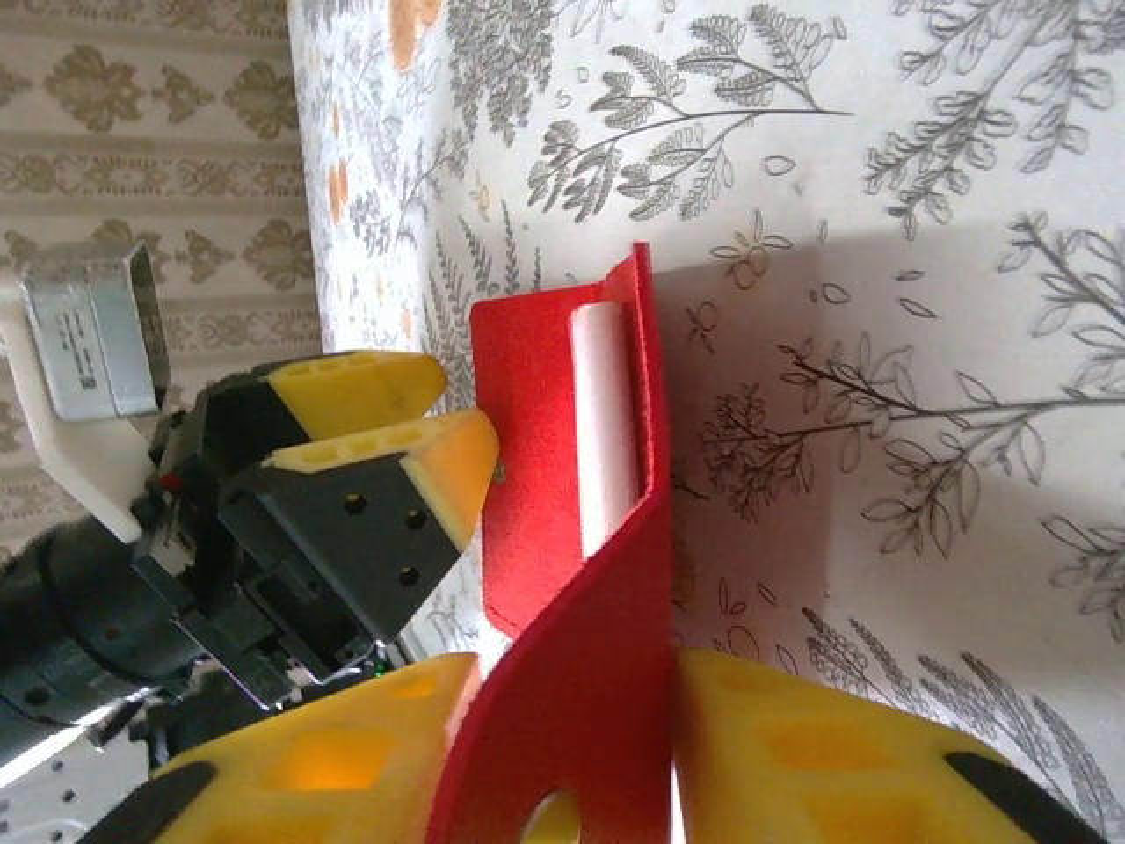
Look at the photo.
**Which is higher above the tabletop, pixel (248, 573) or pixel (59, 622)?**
Pixel (59, 622)

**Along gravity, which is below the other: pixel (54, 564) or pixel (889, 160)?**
Pixel (889, 160)

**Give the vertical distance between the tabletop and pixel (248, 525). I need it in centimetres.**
8 cm

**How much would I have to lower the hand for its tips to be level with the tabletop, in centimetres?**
5 cm

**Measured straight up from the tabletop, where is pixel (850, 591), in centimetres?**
0 cm

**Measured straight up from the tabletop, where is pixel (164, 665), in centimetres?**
11 cm

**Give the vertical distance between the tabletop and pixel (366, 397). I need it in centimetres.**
4 cm

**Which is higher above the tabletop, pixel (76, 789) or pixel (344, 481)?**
Pixel (76, 789)

